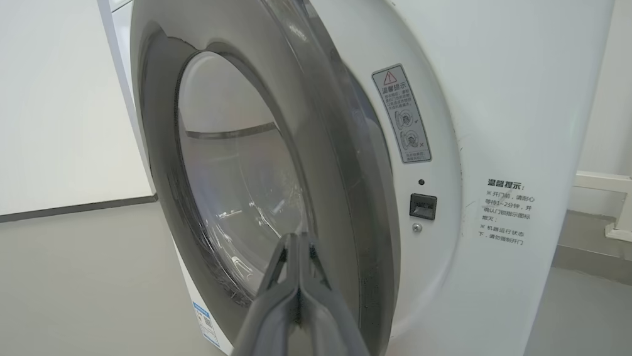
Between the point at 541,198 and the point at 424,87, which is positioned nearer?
the point at 541,198

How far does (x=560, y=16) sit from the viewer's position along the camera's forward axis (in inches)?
7.69

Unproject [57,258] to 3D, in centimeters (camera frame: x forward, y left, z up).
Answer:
(124.9, 117.2, -35.8)

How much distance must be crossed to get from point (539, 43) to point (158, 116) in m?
0.457

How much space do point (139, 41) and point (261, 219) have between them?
0.294 metres

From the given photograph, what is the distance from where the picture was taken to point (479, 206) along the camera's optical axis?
0.812ft

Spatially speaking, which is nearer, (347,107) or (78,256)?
(347,107)

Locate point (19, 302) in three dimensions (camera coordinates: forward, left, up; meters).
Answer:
(0.971, 1.093, -0.452)

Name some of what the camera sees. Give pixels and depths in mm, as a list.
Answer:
- printed notice (506,211): 237 mm
- warning sticker (402,114): 286 mm

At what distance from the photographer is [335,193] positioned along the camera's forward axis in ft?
0.587

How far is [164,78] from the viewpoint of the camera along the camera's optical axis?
428 mm

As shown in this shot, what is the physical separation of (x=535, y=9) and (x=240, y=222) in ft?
1.409

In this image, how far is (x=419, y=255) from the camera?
1.011 feet

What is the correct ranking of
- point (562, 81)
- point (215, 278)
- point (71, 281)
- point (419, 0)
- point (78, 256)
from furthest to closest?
point (78, 256)
point (71, 281)
point (215, 278)
point (419, 0)
point (562, 81)

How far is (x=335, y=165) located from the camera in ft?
0.572

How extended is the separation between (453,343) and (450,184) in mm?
157

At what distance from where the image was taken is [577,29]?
0.192m

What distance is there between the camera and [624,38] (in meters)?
0.936
